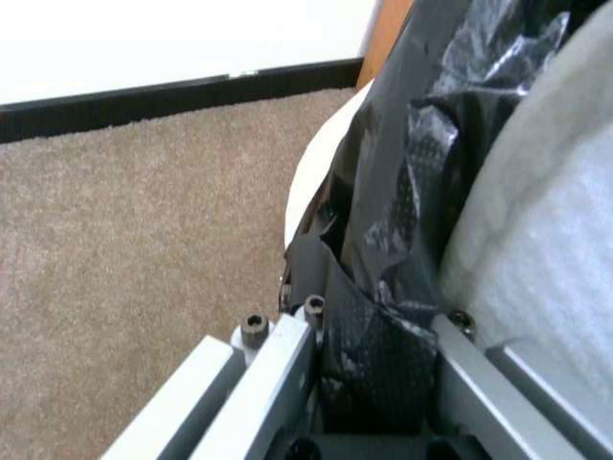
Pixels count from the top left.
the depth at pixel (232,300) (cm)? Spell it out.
Forty-six centimetres

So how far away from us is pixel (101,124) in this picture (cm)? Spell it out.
Fifty-one centimetres

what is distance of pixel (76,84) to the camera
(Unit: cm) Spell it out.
Forty-seven centimetres

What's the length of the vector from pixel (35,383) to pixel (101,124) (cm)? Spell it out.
Thirty centimetres

